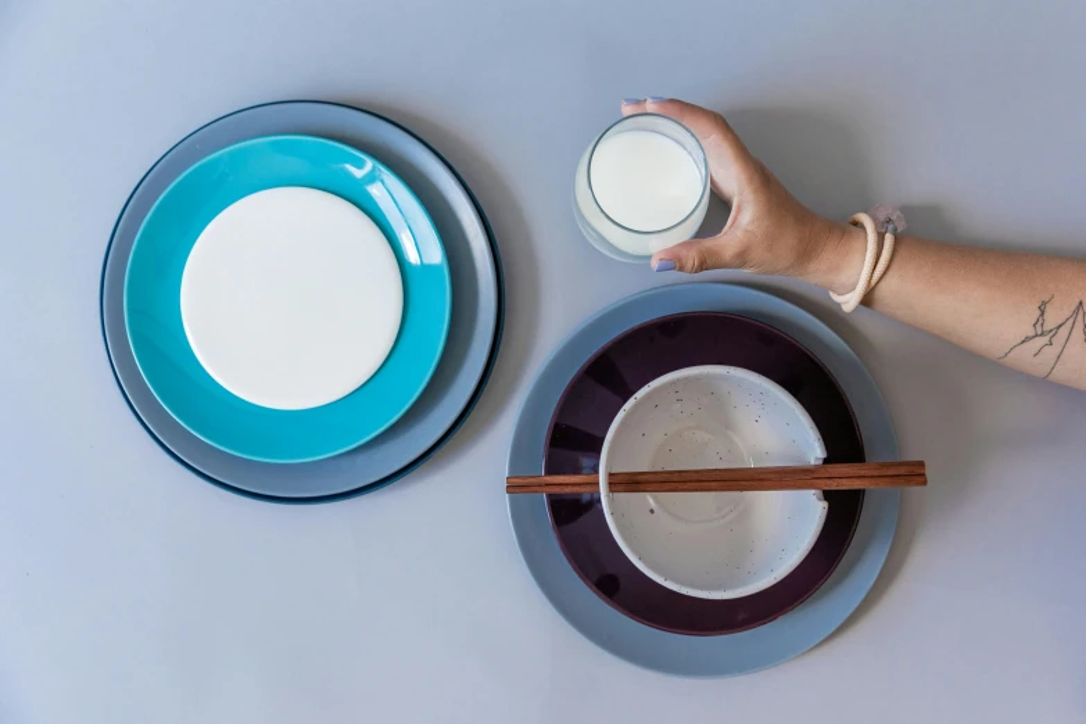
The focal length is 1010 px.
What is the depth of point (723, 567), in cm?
62.3
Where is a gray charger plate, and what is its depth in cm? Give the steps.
Position in the image: (462, 329)
Edges: (296, 501), (365, 113)
Size in pixels = sqrt((365 - 296)^2 + (501 - 113)^2) = 394 px
True size: about 25.2 cm
Distance from the camera = focal length * true size / size in pixels = 1010 * 25.2 / 394 = 64.6 cm
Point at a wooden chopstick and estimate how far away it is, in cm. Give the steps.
Position in the image: (734, 477)
Edges: (505, 486), (925, 473)
Size in pixels = sqrt((925 - 505)^2 + (486 - 473)^2) = 420 px
True size: about 24.3 cm
Distance from the camera = focal length * true size / size in pixels = 1010 * 24.3 / 420 = 58.4 cm
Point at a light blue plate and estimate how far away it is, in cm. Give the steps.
Position in the image: (685, 647)
Edges: (655, 289), (744, 671)
Size in pixels = sqrt((744 - 655)^2 + (671 - 289)^2) = 392 px
True size: about 25.2 cm
Distance from the camera = focal length * true size / size in pixels = 1010 * 25.2 / 392 = 64.9 cm
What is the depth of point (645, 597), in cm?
62.9
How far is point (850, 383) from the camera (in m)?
0.638
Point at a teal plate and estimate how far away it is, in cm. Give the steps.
Position in the image: (169, 330)
Edges: (189, 427), (380, 164)
Size in pixels = sqrt((380 - 189)^2 + (427 - 164)^2) = 325 px
True size: about 20.6 cm
Distance from the camera = focal length * true size / size in pixels = 1010 * 20.6 / 325 = 64.0 cm
